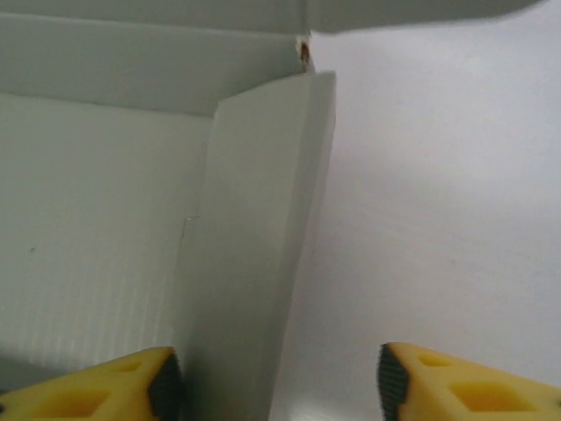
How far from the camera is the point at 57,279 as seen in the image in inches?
5.51

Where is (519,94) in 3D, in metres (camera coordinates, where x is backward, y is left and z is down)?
(-0.125, -0.077, -0.038)

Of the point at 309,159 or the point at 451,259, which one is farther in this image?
the point at 451,259

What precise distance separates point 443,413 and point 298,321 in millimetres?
64

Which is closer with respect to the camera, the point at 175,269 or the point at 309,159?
the point at 309,159

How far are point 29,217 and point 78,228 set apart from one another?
0.022 m

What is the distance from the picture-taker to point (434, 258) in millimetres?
122

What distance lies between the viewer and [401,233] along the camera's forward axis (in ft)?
0.409

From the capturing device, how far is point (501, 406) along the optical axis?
0.236 feet

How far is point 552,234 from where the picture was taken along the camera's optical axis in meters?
0.117

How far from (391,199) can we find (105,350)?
11.2 cm

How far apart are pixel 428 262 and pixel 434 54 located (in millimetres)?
70

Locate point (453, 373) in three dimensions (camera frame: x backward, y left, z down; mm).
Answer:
(-74, -34, 32)

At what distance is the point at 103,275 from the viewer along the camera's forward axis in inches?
5.41

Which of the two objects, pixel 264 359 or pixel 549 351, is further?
pixel 549 351

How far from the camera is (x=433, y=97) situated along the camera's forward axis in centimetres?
12.9

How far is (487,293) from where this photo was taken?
0.387 ft

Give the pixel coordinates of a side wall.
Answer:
(256, 279)
